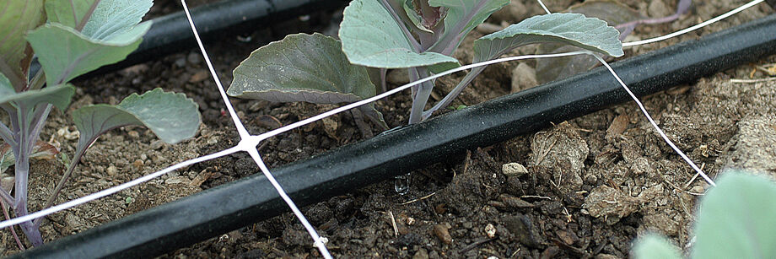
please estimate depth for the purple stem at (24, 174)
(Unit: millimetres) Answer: Close to 360 mm.
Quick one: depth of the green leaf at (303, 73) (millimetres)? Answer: 391 mm or so.
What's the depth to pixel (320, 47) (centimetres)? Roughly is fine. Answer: Its depth is about 40 cm.
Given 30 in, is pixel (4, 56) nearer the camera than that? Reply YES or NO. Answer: YES.
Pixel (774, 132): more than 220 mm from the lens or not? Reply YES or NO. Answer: YES.
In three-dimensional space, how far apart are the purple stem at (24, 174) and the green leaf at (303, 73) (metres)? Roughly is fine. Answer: Looks like 0.13 m.
